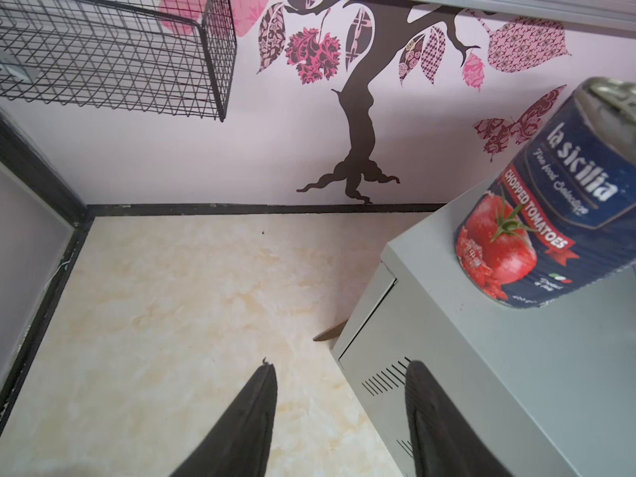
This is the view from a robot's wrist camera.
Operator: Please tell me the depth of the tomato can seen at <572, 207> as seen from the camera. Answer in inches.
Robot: approximately 4.3in
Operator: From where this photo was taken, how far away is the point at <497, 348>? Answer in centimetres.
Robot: approximately 15.6cm
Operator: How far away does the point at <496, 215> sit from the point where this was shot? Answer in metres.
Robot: approximately 0.149m
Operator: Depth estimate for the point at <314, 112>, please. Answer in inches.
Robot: approximately 19.0in
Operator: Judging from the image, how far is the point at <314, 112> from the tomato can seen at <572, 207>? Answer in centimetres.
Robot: approximately 44.3cm
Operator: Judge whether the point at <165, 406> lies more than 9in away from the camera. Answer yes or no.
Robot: yes
